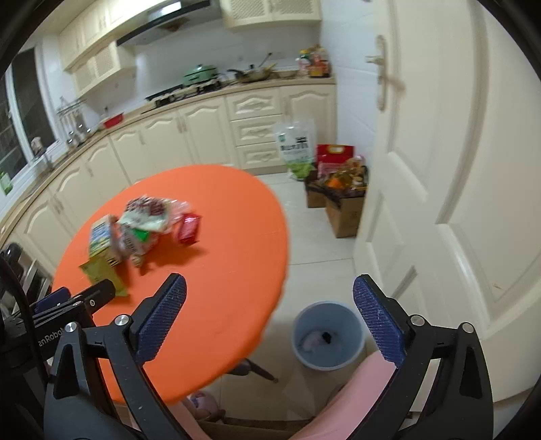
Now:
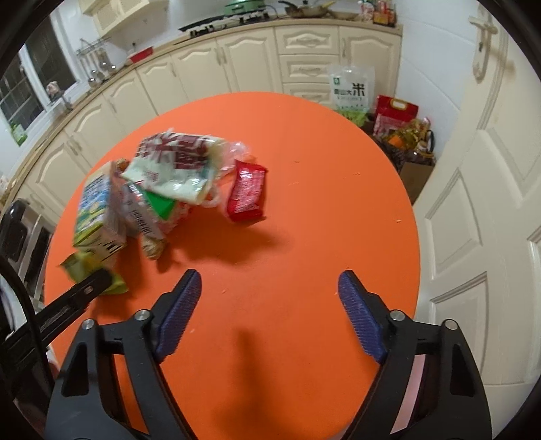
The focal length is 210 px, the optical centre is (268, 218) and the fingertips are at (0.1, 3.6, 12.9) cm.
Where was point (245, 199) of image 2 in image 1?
[186, 232]
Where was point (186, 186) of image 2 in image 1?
[155, 224]
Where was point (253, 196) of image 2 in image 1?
[190, 230]
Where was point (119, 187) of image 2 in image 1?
[115, 230]
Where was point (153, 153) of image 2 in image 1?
[137, 208]
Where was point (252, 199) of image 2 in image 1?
[190, 231]
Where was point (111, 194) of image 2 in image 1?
[111, 233]
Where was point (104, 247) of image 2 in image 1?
[108, 261]
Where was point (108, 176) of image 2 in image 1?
[108, 223]
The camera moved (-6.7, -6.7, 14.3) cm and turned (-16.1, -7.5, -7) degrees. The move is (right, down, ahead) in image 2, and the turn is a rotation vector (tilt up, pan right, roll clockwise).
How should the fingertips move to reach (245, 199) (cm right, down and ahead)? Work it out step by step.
Same point in image 1: (186, 232)
Lens distortion: small
Corrected for the turn = (186, 232) rotated by (16.1, 7.5, 7) degrees = (217, 165)
Shift in y = 165 - 199 = -34 px
Pixels from centre = 165 - 218 = -53 px
Depth = (focal length × move down - pixels from centre × move ahead) / shift = (210 × (-6.7) - (-53) × 14.3) / (-34) = (-1407 - (-757.9)) / (-34) = -649.1 / (-34) = 19.1 cm
Right of the camera = (x - centre x) × depth / focal length = (245 - 268) × 19.1 / 210 = -2.1 cm
Down from the camera = (y - centre y) × depth / focal length = (199 - 218) × 19.1 / 210 = -1.7 cm
Offset = (right, down, depth) - fingertips = (-2.1, -1.7, 19.1) - (0.1, 3.6, 12.9) = (-2.2, -5.3, 6.2) cm
Between the fingers? no
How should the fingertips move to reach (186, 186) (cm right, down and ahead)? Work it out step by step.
Same point in image 1: (155, 224)
Lens distortion: significant, but it mostly cancels in the depth
Corrected for the turn = (155, 224) rotated by (16.1, 7.5, 7) degrees = (188, 153)
Shift in y = 153 - 186 = -33 px
Pixels from centre = 153 - 218 = -65 px
Depth = (focal length × move down - pixels from centre × move ahead) / shift = (210 × (-6.7) - (-65) × 14.3) / (-33) = (-1407 - (-929.5)) / (-33) = -477.5 / (-33) = 14.5 cm
Right of the camera ≈ -6.0 cm
Down from the camera ≈ -2.3 cm
Offset = (right, down, depth) - fingertips = (-6.0, -2.3, 14.5) - (0.1, 3.6, 12.9) = (-6.1, -5.9, 1.6) cm
Between the fingers? no
